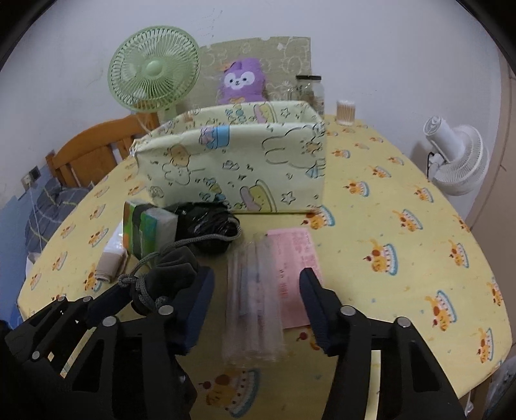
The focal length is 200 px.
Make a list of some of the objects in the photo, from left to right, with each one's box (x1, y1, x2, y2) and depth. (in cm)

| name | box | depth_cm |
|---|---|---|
| cartoon fabric storage basket | [132, 101, 326, 213] | 17.0 |
| purple plush toy | [219, 58, 265, 105] | 45.8 |
| clear plastic packet | [223, 236, 285, 367] | 11.8 |
| pink paper slip | [267, 228, 322, 328] | 16.8 |
| glass jar | [288, 75, 324, 118] | 43.2 |
| cotton swab container | [336, 100, 355, 126] | 45.6 |

